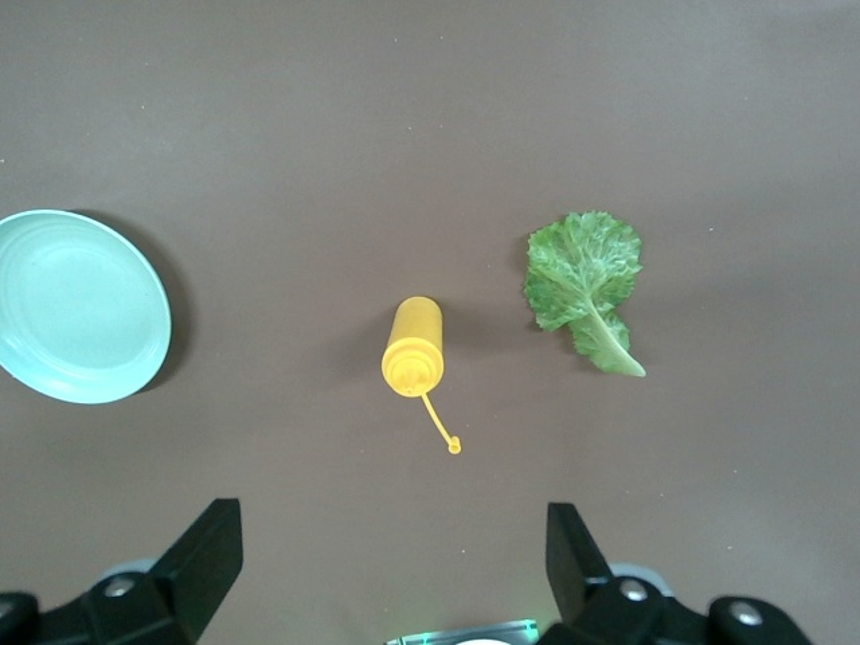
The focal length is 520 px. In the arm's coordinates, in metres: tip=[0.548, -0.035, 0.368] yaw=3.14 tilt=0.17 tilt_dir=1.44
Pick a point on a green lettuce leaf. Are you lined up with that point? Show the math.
Green lettuce leaf: at (585, 281)
Spot straight below the gripper: (426, 280)
Gap right in the image: about 0.151 m
Gap up in the image: about 0.002 m
Image right, in the arm's axes = (cos(yaw), sin(yaw)) = (cos(3.14), sin(3.14)) = (-1.000, 0.002)
Image up, in the arm's axes = (-sin(yaw), cos(yaw)) = (-0.002, -1.000)
Move = gap right * image right + gap up * image up = 0.151 * (-1.000, 0.002) + 0.002 * (-0.002, -1.000) = (-0.151, -0.002) m
Target = tip + move = (0.548, -0.035) + (-0.151, -0.002) = (0.397, -0.037) m
Length of the move = sqrt((-0.151)^2 + (-0.002)^2) = 0.151 m
Lined up (within 0.02 m)? 0.151 >= 0.02, so no
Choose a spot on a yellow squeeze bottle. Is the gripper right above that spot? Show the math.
Yellow squeeze bottle: at (413, 347)
Spot straight below the gripper: (426, 280)
Gap right in the image: about -0.007 m
Gap up in the image: about -0.023 m
Image right, in the arm's axes = (cos(yaw), sin(yaw)) = (cos(3.14), sin(3.14)) = (-1.000, 0.002)
Image up, in the arm's axes = (-sin(yaw), cos(yaw)) = (-0.002, -1.000)
Move = gap right * image right + gap up * image up = -0.007 * (-1.000, 0.002) + (-0.023) * (-0.002, -1.000) = (0.007, 0.023) m
Target = tip + move = (0.548, -0.035) + (0.007, 0.023) = (0.555, -0.012) m
Length of the move = sqrt(0.007^2 + 0.023^2) = 0.024 m
Lined up (within 0.02 m)? 0.024 >= 0.02, so no
